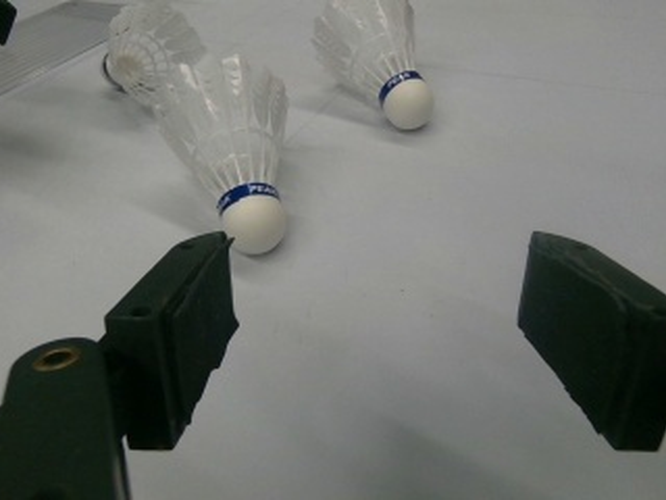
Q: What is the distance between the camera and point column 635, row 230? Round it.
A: ~18 centimetres
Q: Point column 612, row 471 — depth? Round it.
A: ~12 centimetres
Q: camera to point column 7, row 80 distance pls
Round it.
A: ~36 centimetres
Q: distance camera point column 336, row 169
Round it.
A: ~23 centimetres
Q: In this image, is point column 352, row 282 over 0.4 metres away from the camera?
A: no
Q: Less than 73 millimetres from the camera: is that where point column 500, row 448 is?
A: no
